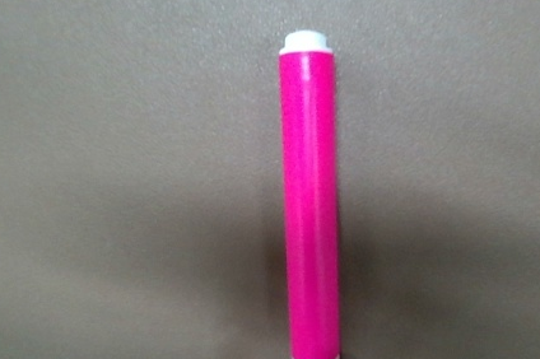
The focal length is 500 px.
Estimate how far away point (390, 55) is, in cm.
14.1
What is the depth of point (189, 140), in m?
0.147
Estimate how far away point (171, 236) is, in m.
0.153
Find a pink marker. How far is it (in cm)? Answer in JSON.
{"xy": [307, 60], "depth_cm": 12.3}
